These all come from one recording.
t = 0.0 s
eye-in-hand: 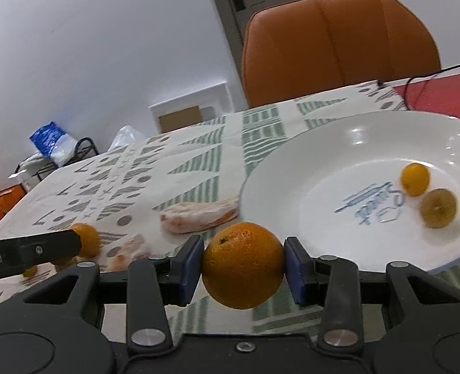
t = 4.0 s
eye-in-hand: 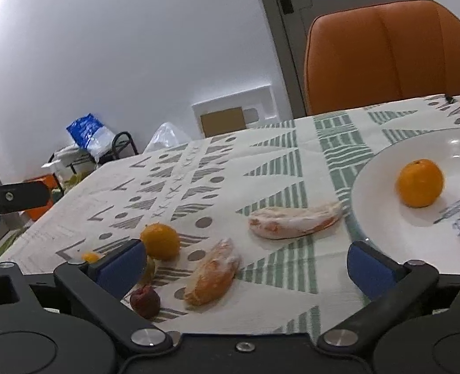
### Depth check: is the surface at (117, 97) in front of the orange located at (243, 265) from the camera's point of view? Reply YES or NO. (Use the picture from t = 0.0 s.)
NO

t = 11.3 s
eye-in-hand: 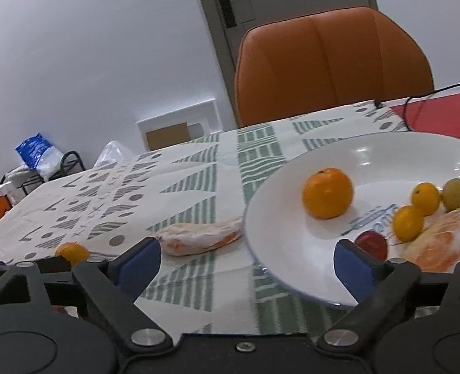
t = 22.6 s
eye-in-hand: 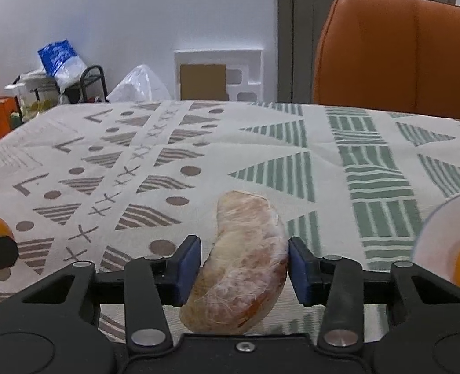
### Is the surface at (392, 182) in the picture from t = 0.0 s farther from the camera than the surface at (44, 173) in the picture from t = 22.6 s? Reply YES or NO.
NO

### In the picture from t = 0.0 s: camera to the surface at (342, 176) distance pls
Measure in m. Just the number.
0.283

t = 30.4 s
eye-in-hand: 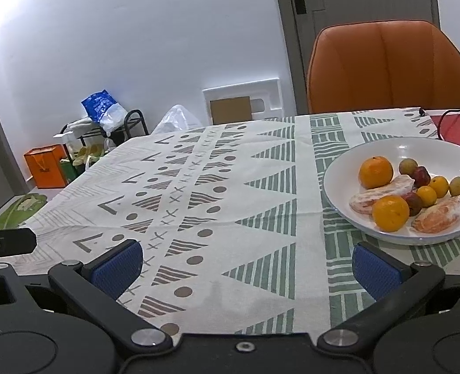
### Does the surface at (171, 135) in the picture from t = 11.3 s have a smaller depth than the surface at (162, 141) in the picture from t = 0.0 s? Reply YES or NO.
NO

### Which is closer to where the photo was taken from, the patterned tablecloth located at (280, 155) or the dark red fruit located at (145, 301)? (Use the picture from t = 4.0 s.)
dark red fruit

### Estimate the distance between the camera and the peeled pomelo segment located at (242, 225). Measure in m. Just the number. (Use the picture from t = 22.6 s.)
0.139

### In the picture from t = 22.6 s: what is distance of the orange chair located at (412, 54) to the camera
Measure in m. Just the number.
0.572

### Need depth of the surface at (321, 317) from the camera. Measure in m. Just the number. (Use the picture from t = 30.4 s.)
0.254

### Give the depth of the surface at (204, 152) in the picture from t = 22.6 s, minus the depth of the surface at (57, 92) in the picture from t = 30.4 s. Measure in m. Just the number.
-1.887

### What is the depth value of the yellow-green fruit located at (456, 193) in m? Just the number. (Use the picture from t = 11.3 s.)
0.200

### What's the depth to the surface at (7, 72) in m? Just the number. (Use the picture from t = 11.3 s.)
1.693

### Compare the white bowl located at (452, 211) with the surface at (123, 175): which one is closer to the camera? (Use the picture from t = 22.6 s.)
white bowl located at (452, 211)

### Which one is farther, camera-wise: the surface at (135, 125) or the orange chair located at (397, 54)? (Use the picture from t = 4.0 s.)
surface at (135, 125)

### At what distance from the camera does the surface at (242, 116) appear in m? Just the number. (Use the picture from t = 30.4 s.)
1.916

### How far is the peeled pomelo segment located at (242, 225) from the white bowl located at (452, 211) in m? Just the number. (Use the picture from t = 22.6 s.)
0.148

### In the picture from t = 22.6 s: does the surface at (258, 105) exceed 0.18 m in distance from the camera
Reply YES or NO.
YES

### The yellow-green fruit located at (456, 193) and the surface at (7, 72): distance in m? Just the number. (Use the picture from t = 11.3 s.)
2.336

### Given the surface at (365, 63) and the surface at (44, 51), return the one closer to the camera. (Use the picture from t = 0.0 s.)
surface at (365, 63)

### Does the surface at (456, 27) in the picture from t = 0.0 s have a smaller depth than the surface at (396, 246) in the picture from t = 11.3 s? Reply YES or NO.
NO

